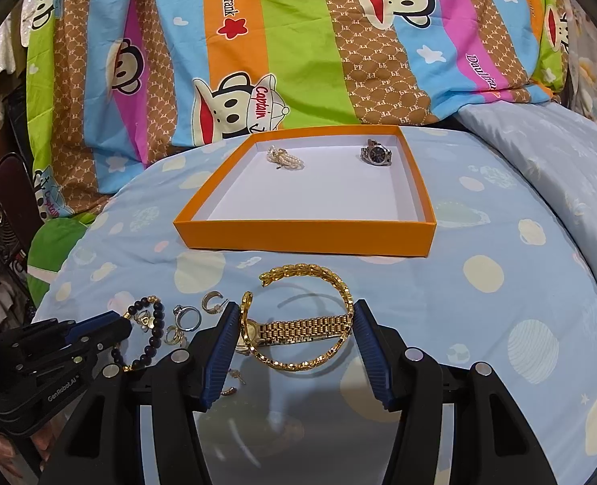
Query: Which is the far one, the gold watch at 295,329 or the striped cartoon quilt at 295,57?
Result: The striped cartoon quilt
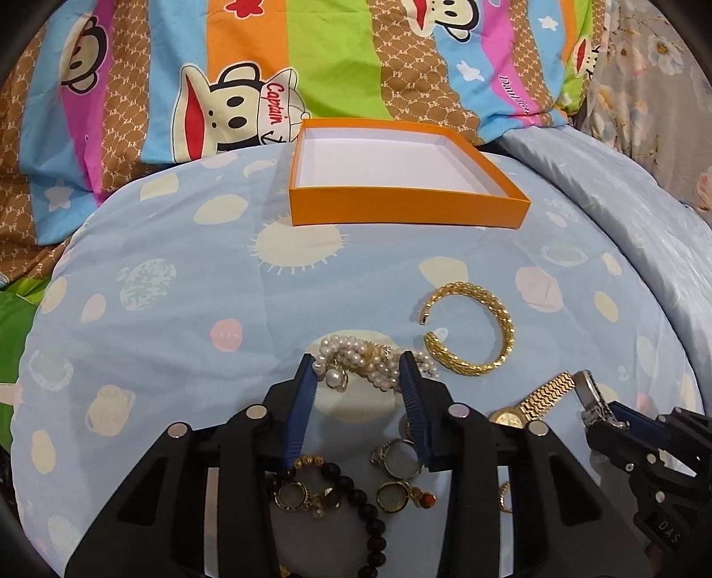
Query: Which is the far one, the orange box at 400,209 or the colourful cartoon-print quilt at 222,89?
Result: The colourful cartoon-print quilt
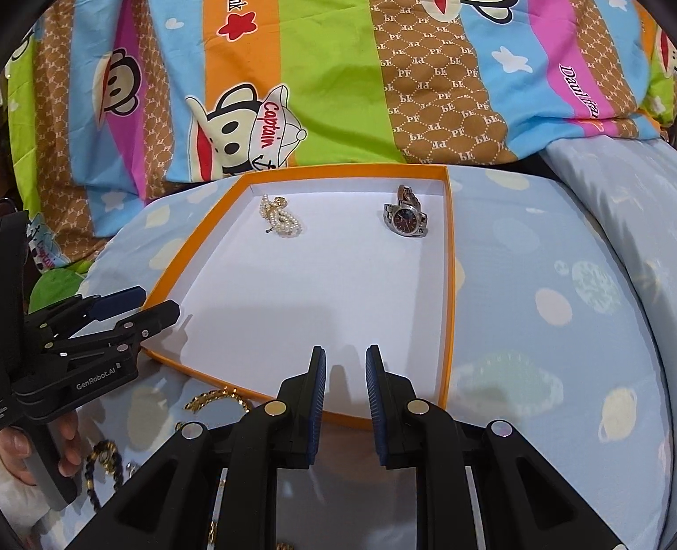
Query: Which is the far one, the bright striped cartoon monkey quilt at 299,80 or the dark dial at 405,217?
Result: The bright striped cartoon monkey quilt
